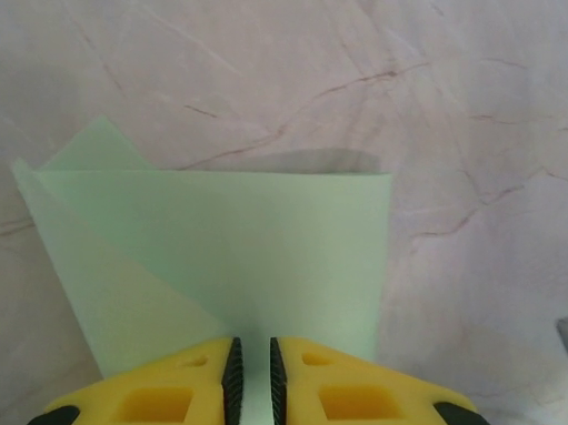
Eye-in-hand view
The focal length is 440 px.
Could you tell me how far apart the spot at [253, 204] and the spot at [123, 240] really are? About 2.7 cm
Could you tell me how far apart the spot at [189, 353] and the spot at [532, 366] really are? About 15.6 cm
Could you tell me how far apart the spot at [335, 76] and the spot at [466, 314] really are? About 9.2 cm
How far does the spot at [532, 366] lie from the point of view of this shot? About 18.0 cm
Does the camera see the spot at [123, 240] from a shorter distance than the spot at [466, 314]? Yep
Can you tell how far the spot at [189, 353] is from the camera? About 8.1 cm
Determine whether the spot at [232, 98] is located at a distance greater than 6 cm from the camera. Yep
